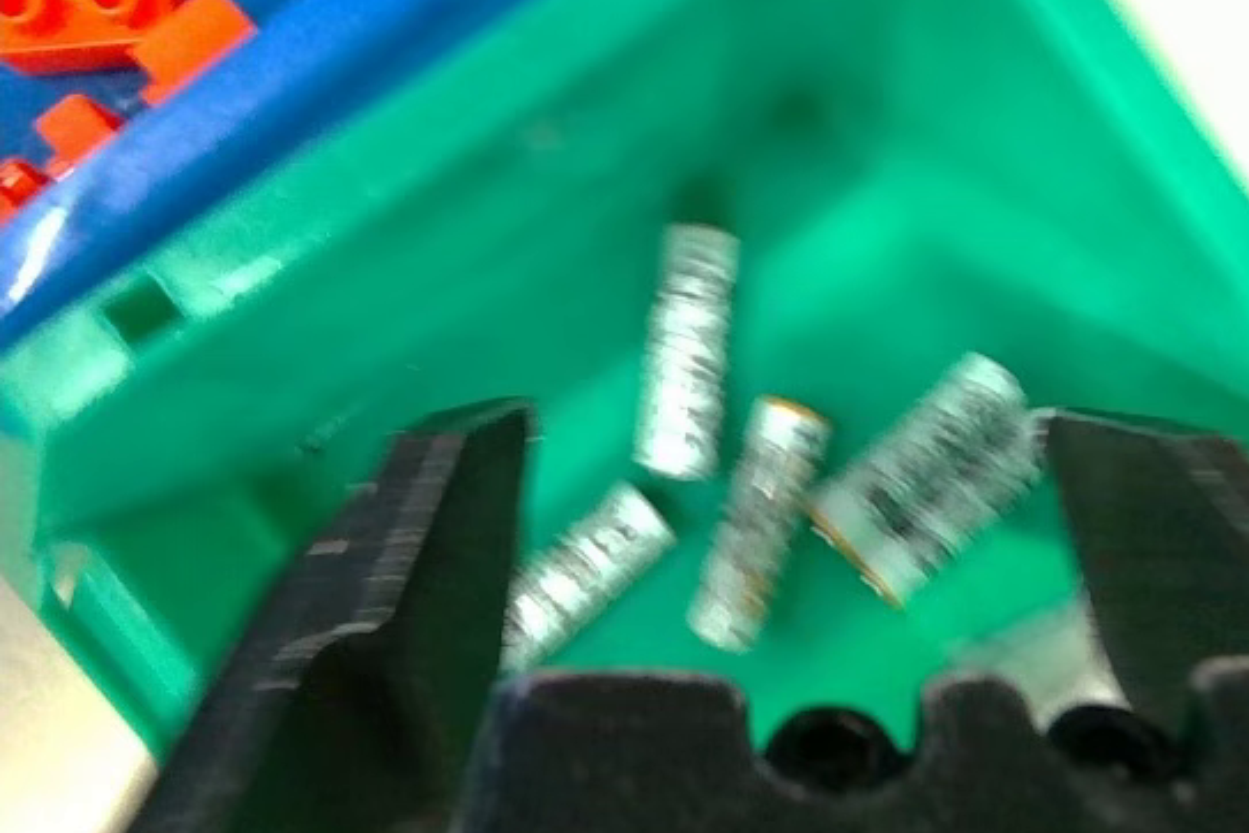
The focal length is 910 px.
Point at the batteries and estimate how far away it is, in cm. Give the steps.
Position in the image: (760, 518)
Edge pixels: (719, 648), (796, 405)
Size in pixels = √((796 - 719)² + (648 - 405)²) = 255 px
Physical size ≈ 4.8 cm
Depth = focal length · physical size / size in pixels = 910 · 4.8 / 255 = 17.1 cm
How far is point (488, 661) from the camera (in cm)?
7.9
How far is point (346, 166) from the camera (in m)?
0.100
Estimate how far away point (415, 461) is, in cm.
7.7
